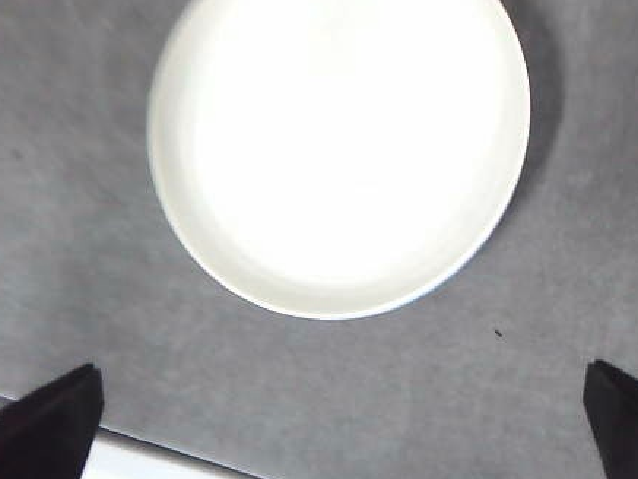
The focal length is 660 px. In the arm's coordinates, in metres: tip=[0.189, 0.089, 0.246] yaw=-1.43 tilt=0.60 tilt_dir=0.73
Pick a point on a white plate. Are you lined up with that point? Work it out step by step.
White plate: pixel (339, 119)
Going straight down, the gripper lands at: (500, 335)
Error right in the picture: about -0.083 m
Error up in the picture: about 0.117 m
Picture right, in the arm's axes = (cos(yaw), sin(yaw)) = (cos(-1.43), sin(-1.43)) = (0.140, -0.990)
Picture up, in the arm's axes = (-sin(yaw), cos(yaw)) = (0.990, 0.140)
Move = error right * picture right + error up * picture up = -0.083 * (0.140, -0.990) + 0.117 * (0.990, 0.140) = (0.104, 0.099) m
Goal = tip + move = (0.189, 0.089) + (0.104, 0.099) = (0.293, 0.188) m
Distance to move = sqrt(0.104^2 + 0.099^2) = 0.144 m
Lined up (within 0.02 m)? 0.144 >= 0.02, so no
